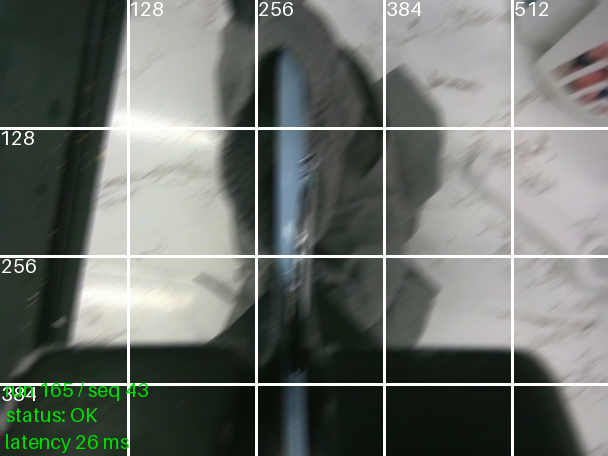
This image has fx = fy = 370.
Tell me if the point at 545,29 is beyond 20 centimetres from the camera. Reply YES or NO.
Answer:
YES
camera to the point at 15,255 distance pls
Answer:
The point at 15,255 has a depth from the camera of 31.8 centimetres.
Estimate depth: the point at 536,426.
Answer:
The depth of the point at 536,426 is 3.0 centimetres.
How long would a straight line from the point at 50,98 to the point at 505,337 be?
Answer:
The actual distance between the point at 50,98 and the point at 505,337 is close to 51.7 centimetres.
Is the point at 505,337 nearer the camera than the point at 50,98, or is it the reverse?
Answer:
Between the point at 505,337 and the point at 50,98, the one that comes first in depth is the point at 50,98.
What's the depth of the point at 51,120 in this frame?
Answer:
The distance from the camera to the point at 51,120 is 32.6 centimetres.
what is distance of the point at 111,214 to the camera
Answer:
In camera coordinates, the point at 111,214 has a depth of 33.6 centimetres.
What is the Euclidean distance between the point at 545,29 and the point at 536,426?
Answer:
The segment joining the point at 545,29 and the point at 536,426 has a length of 47.9 centimetres.
